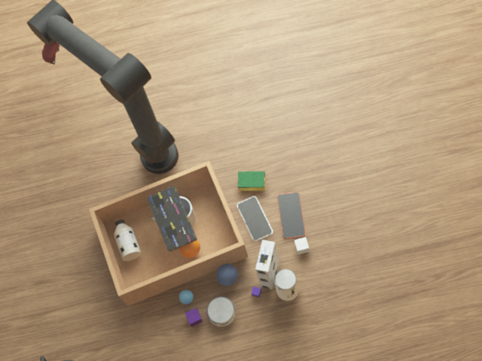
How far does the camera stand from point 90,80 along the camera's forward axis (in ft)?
9.240

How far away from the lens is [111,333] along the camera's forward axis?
2449 mm

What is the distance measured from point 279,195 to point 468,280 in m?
0.630

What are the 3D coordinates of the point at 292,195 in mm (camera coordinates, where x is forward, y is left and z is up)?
(2558, -164, -47)

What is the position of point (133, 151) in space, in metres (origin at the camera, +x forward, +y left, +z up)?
(2.688, 0.358, 0.097)

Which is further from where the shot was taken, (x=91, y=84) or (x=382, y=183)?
(x=91, y=84)

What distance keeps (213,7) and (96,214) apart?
890mm

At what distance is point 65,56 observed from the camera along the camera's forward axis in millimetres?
2867

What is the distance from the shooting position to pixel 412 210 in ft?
8.220

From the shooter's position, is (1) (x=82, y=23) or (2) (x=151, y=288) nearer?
(2) (x=151, y=288)

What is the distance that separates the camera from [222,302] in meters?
2.415

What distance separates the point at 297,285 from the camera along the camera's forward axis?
7.735 feet

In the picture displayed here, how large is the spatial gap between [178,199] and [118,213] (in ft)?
0.772

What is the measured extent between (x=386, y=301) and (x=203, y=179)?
2.258ft

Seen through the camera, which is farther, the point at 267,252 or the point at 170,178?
the point at 170,178

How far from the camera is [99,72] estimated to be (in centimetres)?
221.9

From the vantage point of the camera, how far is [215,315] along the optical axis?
94.55 inches
